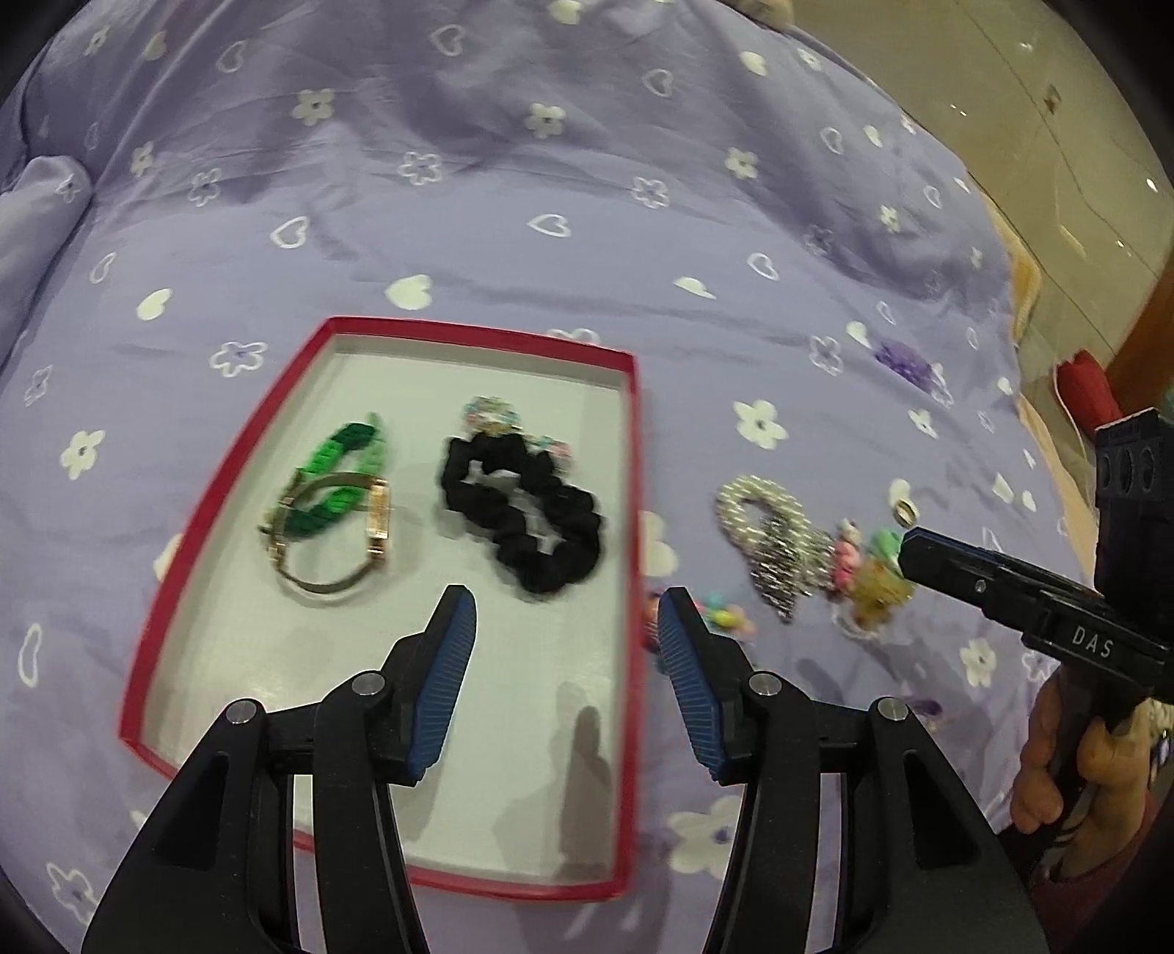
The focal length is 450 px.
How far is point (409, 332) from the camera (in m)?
0.276
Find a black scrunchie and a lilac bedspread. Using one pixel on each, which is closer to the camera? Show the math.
Black scrunchie: at (569, 508), depth ~ 21.3 cm
Lilac bedspread: at (679, 183), depth ~ 42.3 cm
Compare the depths: 21.3 < 42.3
Answer: black scrunchie
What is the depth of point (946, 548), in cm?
12.4
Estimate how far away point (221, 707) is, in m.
0.138
